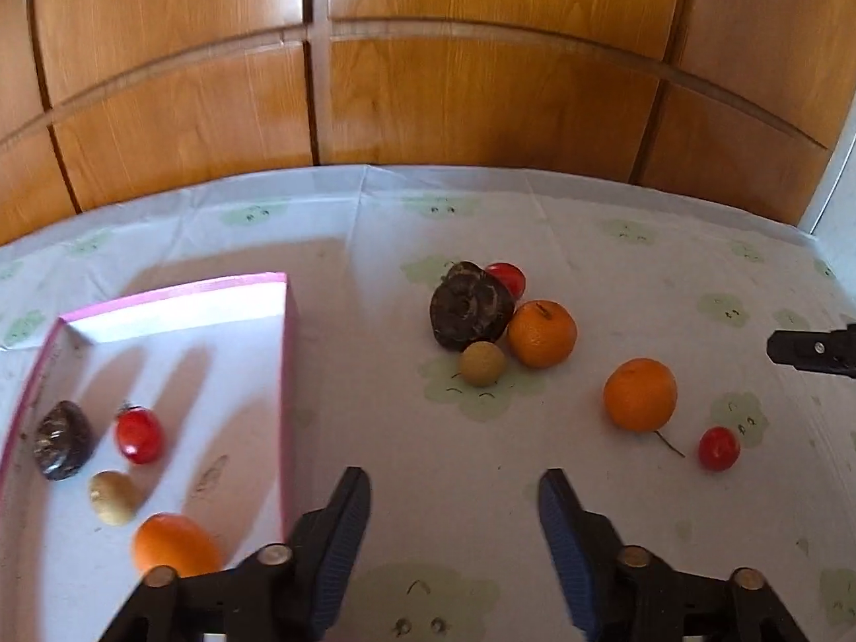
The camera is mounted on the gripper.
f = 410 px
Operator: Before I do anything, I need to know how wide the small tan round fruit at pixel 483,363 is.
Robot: 0.025m
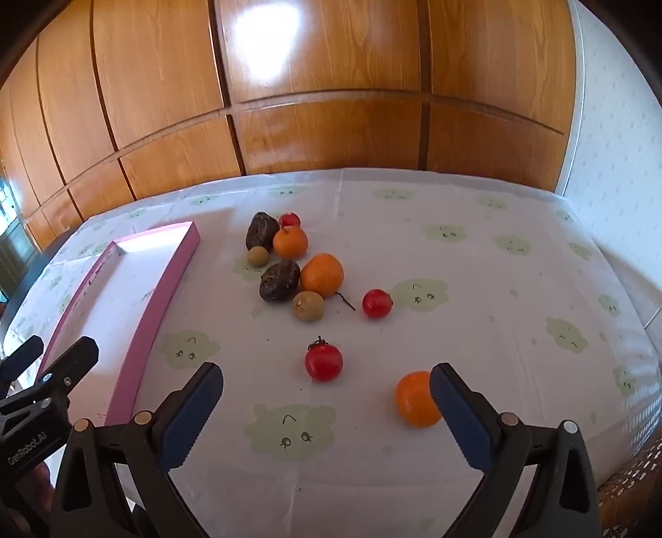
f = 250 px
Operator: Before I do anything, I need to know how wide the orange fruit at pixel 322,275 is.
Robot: 0.039m
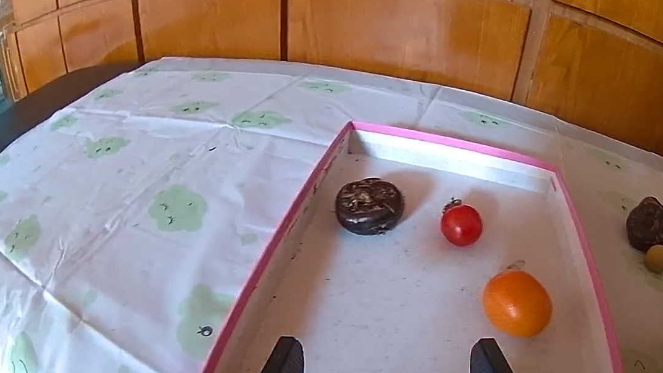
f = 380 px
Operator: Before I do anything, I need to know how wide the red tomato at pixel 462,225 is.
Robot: 0.028m
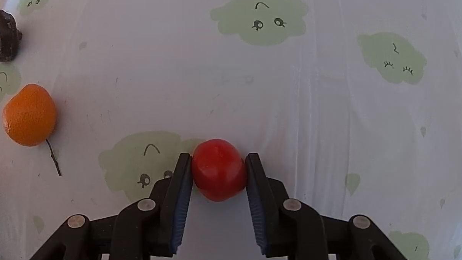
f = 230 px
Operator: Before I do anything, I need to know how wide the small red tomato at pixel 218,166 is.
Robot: 0.026m
